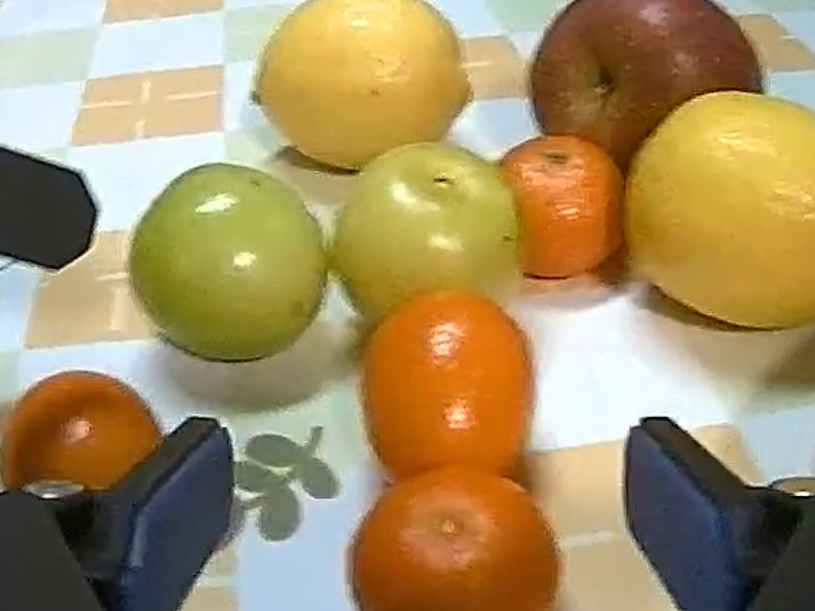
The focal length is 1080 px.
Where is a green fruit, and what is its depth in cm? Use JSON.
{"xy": [224, 269], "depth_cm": 23.5}
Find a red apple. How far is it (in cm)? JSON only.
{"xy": [624, 55], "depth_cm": 28.0}
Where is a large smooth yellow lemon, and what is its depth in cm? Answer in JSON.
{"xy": [759, 217], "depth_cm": 23.0}
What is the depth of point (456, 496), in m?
0.17
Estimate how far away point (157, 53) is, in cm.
41.7
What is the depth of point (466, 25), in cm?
42.2
